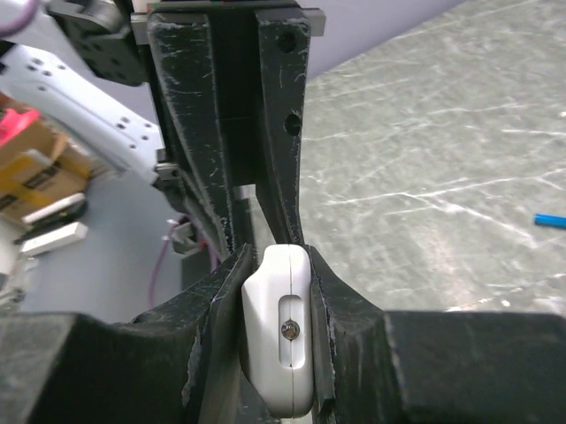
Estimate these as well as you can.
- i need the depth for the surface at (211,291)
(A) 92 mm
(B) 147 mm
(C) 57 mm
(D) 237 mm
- (A)
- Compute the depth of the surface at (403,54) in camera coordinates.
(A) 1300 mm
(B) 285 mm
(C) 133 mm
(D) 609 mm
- (D)
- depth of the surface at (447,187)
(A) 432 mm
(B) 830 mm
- (A)
